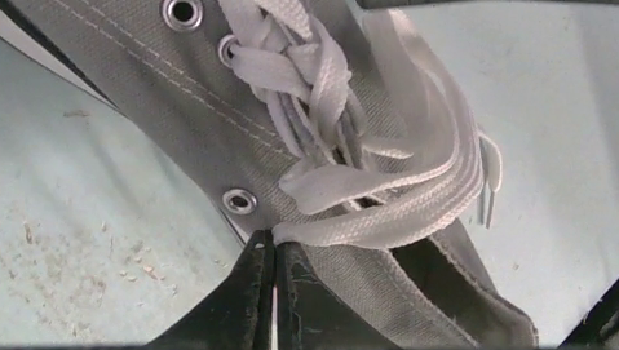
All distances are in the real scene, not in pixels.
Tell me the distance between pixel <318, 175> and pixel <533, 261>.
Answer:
209 millimeters
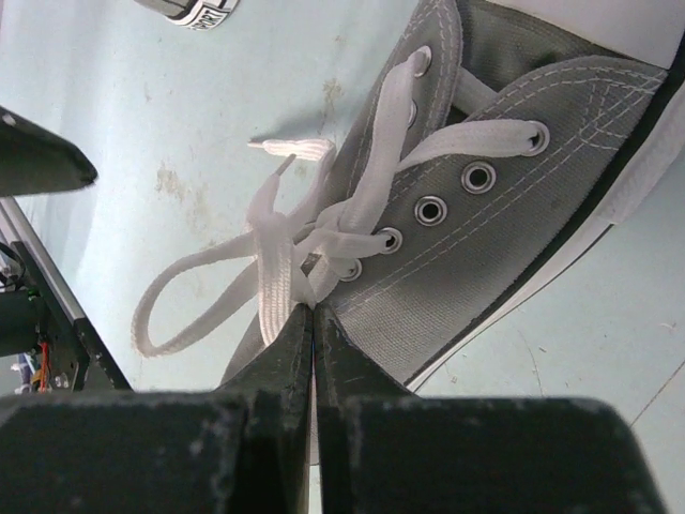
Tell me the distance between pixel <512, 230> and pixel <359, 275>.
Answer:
49 millimeters
